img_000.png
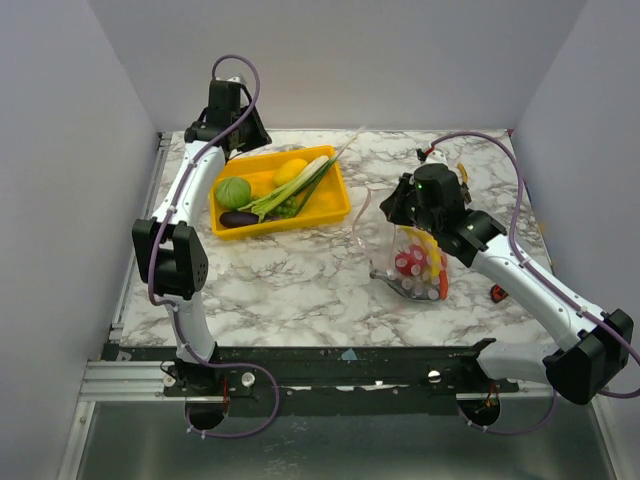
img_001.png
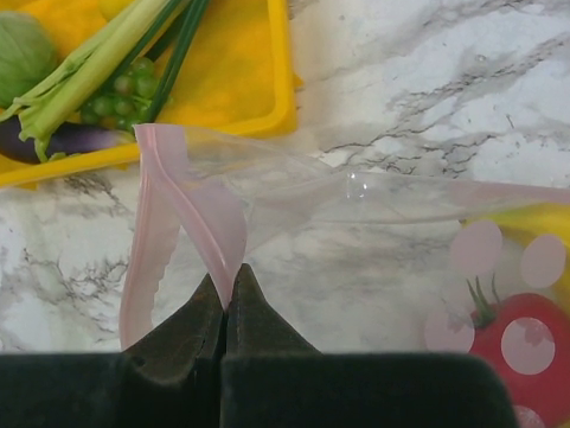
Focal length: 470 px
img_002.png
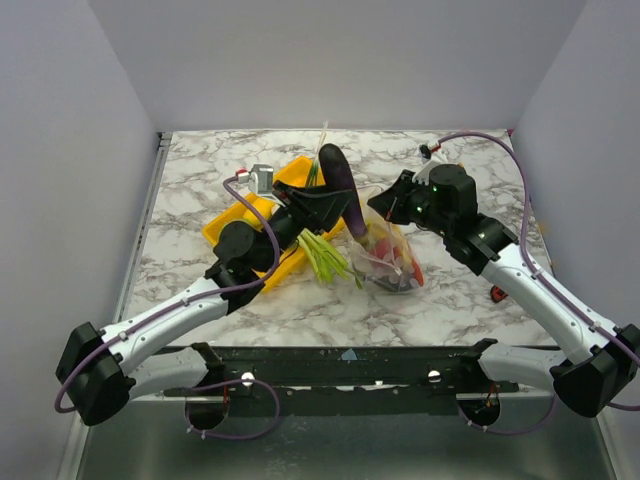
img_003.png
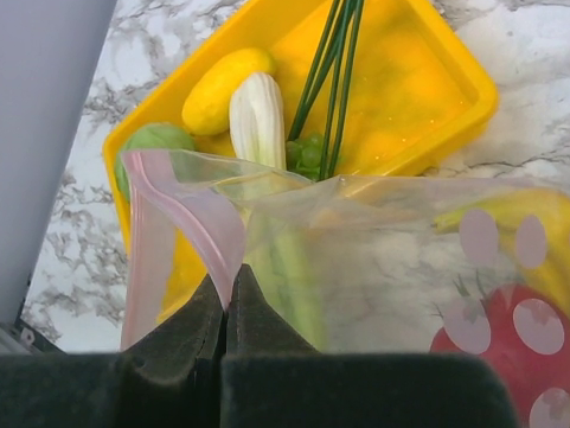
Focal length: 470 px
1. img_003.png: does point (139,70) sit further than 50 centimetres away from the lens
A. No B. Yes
B
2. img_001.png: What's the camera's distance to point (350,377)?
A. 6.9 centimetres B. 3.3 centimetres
B
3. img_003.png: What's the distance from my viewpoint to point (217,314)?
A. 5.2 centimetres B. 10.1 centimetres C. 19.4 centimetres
B
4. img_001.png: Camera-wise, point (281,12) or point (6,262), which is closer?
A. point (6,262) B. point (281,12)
B
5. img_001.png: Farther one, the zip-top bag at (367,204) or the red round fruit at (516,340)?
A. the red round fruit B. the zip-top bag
B
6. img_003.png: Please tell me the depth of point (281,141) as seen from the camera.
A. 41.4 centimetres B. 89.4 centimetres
A
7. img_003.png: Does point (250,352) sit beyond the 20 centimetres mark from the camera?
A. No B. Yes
A
